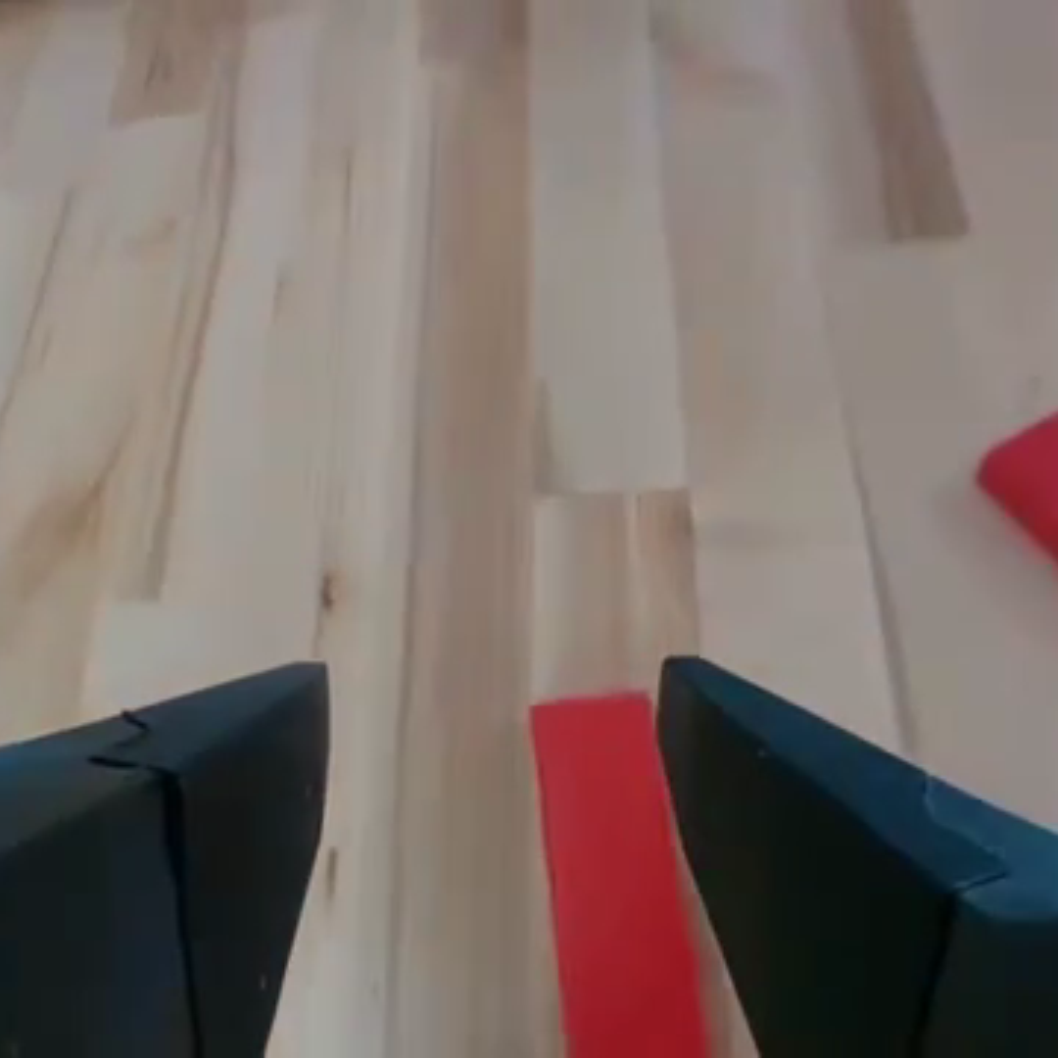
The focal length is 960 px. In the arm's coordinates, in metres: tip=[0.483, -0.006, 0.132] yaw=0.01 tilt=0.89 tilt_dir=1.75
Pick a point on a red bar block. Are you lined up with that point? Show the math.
Red bar block: pixel (609, 853)
Where the gripper would land if it went straight down: (566, 889)
Error right in the picture ≈ 0.011 m
Error up in the picture ≈ 0.008 m
Picture right, in the arm's axes = (cos(yaw), sin(yaw)) = (cos(0.01), sin(0.01)) = (1.000, 0.010)
Picture up, in the arm's axes = (-sin(yaw), cos(yaw)) = (-0.010, 1.000)
Move = error right × picture right + error up × picture up = 0.011 × (1.000, 0.010) + 0.008 × (-0.010, 1.000) = (0.011, 0.008) m
Goal = tip + move = (0.483, -0.006) + (0.011, 0.008) = (0.494, 0.002) m
Distance to move = √(0.011² + 0.008²) = 0.014 m
Lined up (within 0.02 m)? 0.014 < 0.02, so yes
